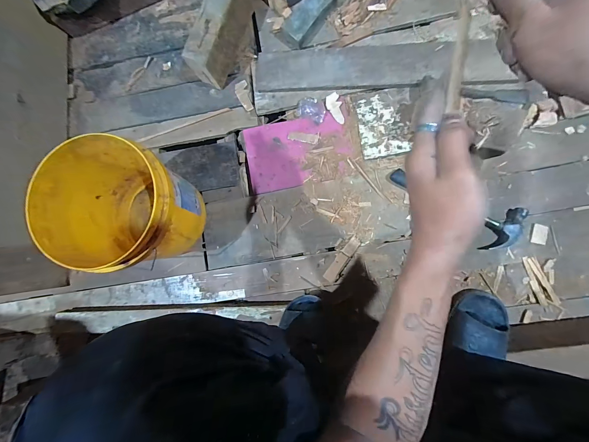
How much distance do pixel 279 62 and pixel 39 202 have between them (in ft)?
2.030

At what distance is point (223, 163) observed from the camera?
750mm

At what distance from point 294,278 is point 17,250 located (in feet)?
2.511

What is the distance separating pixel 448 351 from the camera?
49.9 cm

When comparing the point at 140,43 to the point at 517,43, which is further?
the point at 140,43

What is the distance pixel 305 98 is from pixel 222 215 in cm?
38.4

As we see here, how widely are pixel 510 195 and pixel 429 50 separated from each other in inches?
15.99

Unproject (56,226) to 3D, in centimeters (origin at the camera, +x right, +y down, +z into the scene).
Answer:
(-48.5, 1.1, 54.4)

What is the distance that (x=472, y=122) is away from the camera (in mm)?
600

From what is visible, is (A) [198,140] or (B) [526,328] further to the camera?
(A) [198,140]

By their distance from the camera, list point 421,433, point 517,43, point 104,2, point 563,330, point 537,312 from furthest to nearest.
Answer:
1. point 104,2
2. point 537,312
3. point 563,330
4. point 421,433
5. point 517,43

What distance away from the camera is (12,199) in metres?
0.698

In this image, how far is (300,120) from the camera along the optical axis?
71.7cm

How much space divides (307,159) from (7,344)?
92.6 centimetres

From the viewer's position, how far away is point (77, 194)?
0.595 meters

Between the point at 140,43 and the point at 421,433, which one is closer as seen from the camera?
the point at 421,433

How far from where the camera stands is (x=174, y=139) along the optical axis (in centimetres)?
75.8

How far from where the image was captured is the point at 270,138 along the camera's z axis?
2.397 feet

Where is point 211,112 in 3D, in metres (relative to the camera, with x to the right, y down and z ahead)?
(-0.228, -0.298, 0.736)

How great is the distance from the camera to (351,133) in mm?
706

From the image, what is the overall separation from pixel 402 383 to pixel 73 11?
107.6 cm

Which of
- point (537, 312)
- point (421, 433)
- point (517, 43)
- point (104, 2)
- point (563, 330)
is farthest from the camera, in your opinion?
point (104, 2)

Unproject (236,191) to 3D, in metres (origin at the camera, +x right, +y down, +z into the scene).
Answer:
(-0.165, -0.084, 0.756)
